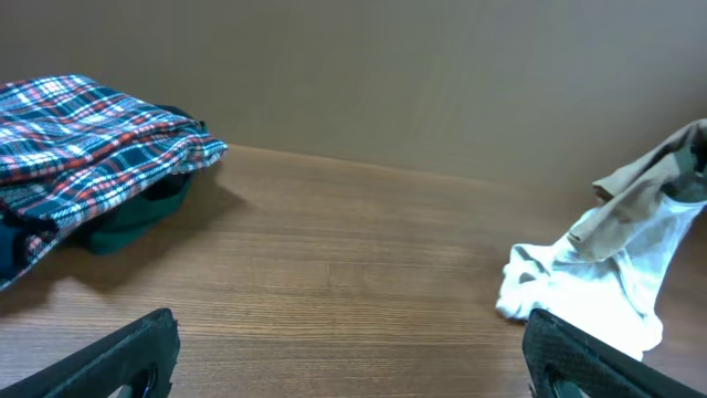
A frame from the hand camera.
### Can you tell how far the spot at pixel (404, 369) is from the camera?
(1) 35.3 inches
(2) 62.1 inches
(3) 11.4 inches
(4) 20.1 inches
(3)

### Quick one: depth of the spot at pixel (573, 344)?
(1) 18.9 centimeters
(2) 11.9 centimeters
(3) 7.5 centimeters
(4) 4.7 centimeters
(3)

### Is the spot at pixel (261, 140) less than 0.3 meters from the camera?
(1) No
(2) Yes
(1)

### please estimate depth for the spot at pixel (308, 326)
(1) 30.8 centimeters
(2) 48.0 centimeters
(1)

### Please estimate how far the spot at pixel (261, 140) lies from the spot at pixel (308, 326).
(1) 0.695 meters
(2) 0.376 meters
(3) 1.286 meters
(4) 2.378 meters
(2)

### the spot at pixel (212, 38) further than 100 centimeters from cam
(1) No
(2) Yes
(1)

